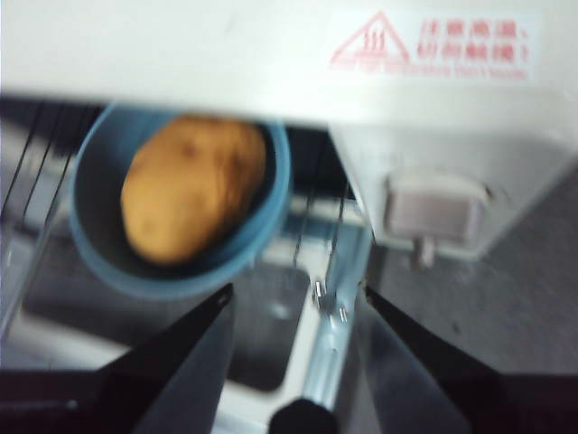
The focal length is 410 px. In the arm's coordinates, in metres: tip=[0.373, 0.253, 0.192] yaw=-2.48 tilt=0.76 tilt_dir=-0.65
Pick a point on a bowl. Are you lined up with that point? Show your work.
Bowl: at (193, 285)
Going straight down, the gripper lands at: (344, 330)
Offset right in the picture ~ -0.061 m
Offset up in the picture ~ 0.013 m
Picture right, in the arm's axes = (cos(yaw), sin(yaw)) = (cos(-2.48), sin(-2.48)) = (-0.789, -0.614)
Picture up, in the arm's axes = (-sin(yaw), cos(yaw)) = (0.614, -0.789)
Move = offset right * picture right + offset up * picture up = -0.061 * (-0.789, -0.614) + 0.013 * (0.614, -0.789) = (0.056, 0.027) m
Target = tip + move = (0.373, 0.253) + (0.056, 0.027) = (0.429, 0.280) m
Length of the move = sqrt(0.056**2 + 0.027**2) = 0.062 m
Lined up (within 0.02 m)? 0.062 >= 0.02, so no
